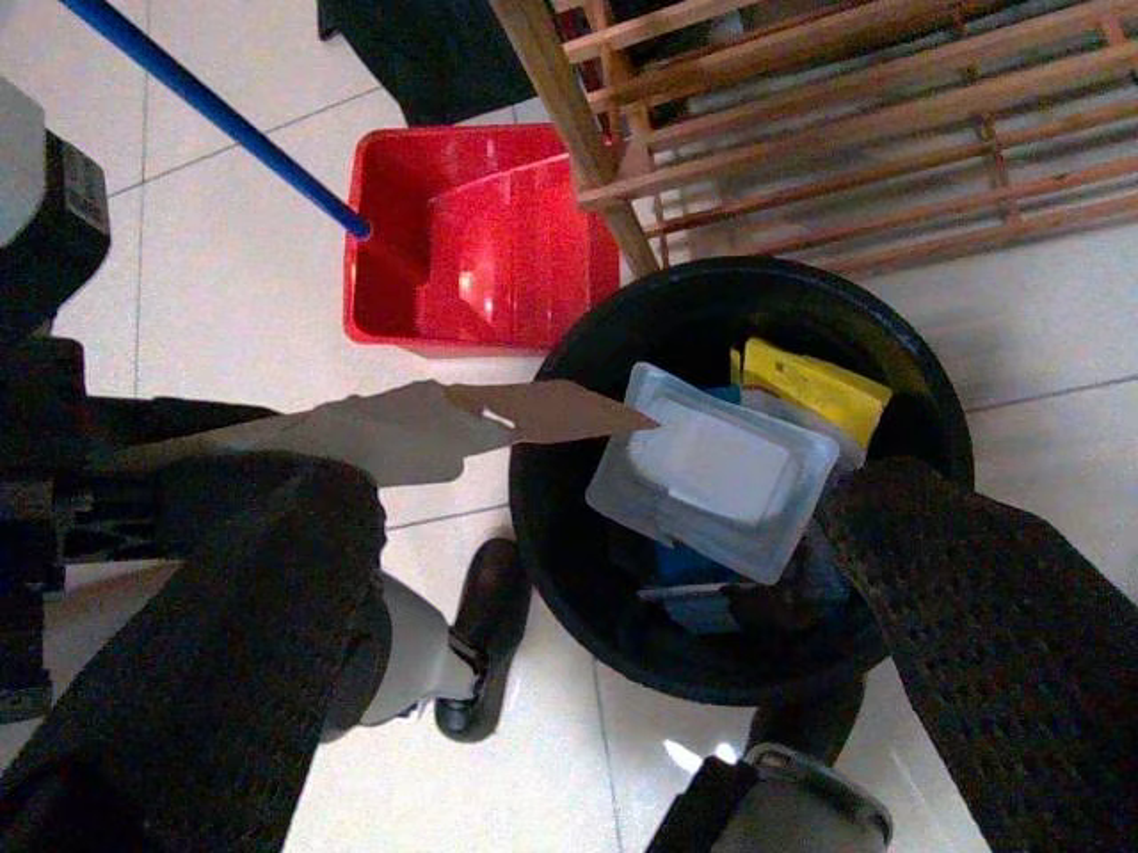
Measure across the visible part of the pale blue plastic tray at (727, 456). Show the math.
Real size ≈ 12.5 cm
Opposite edges: (690, 548), (753, 393)
Apparent size = √((753 - 690)² + (548 - 393)²) = 167 px
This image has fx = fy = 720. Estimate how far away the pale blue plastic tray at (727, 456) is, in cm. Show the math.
Depth = focal length · real size / apparent size = 720 · 12.5 / 167 = 53.9 cm
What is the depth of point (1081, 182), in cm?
56.2
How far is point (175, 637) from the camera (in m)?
0.065
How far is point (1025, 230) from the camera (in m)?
0.592
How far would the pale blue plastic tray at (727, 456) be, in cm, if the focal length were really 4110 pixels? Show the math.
Depth = focal length · real size / apparent size = 4110 · 12.5 / 167 = 307.6 cm
